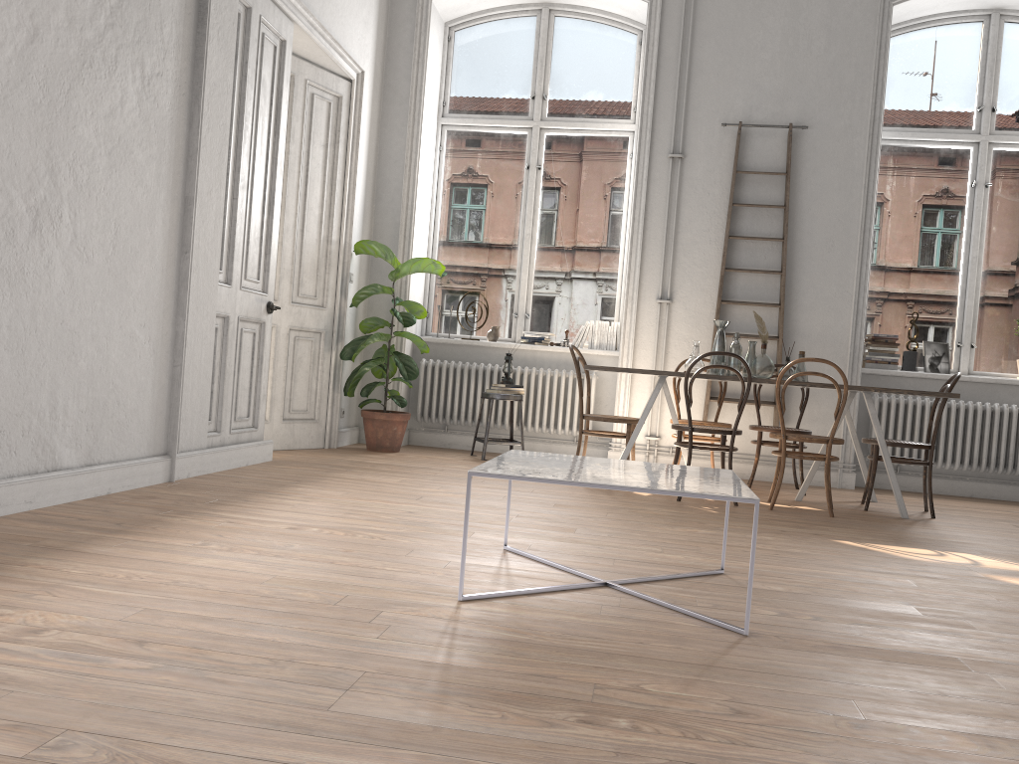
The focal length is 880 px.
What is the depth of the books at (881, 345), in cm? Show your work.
Opposite edges: (865, 344), (897, 346)
True size ≈ 26.6 cm
Size in pixels = sqrt((897 - 865)^2 + (346 - 344)^2) = 32 px
Depth = focal length * true size / size in pixels = 880 * 26.6 / 32 = 731.5 cm
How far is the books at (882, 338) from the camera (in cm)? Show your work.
Opposite edges: (865, 338), (898, 339)
True size ≈ 26.4 cm
Size in pixels = sqrt((898 - 865)^2 + (339 - 338)^2) = 33 px
Depth = focal length * true size / size in pixels = 880 * 26.4 / 33 = 704.0 cm
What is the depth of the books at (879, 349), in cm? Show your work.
Opposite edges: (864, 349), (898, 349)
True size ≈ 27.2 cm
Size in pixels = 898 - 864 = 34 px
Depth = focal length * true size / size in pixels = 880 * 27.2 / 34 = 704.0 cm
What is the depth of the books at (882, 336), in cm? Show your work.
Opposite edges: (865, 337), (898, 337)
True size ≈ 26.7 cm
Size in pixels = 898 - 865 = 33 px
Depth = focal length * true size / size in pixels = 880 * 26.7 / 33 = 712.0 cm
